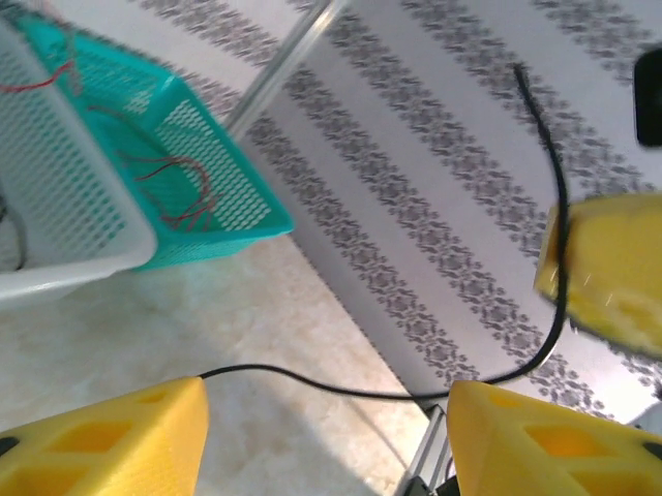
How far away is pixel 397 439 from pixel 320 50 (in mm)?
737

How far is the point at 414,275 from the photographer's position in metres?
0.784

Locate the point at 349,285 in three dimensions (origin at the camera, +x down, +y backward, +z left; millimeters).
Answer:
(71, -846, -52)

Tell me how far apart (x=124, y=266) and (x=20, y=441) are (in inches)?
11.72

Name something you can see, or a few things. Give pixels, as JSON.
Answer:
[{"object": "black cable", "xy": [341, 391]}]

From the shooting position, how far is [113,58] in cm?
57.6

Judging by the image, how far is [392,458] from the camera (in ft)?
1.920

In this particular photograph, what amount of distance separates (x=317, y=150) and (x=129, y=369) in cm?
58.7

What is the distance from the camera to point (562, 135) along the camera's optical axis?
0.651m

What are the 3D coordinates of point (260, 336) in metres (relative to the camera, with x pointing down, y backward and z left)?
(0.117, -0.559, 0.088)

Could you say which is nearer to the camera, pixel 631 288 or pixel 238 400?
pixel 631 288

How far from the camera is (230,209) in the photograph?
0.643 metres

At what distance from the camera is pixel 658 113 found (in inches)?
6.33

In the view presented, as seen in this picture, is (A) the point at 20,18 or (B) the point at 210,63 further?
(B) the point at 210,63

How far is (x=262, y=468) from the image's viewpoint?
1.389 feet

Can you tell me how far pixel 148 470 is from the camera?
0.066 m

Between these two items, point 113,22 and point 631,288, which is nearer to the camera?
point 631,288
